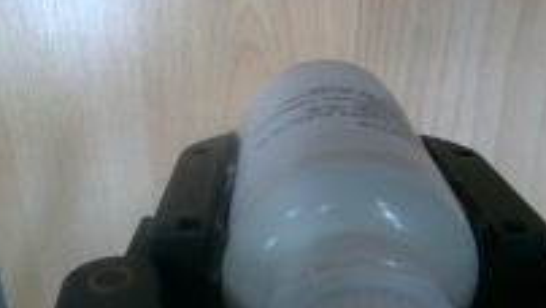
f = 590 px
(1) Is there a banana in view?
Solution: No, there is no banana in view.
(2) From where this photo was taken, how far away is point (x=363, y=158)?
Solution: Approximately 7.5 centimeters.
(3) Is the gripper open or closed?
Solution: The gripper is partly open, with its jaws on either side of a white bottle.
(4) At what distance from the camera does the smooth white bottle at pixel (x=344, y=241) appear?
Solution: Approximately 7.0 centimeters.
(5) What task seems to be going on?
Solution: Grasping a white bottle
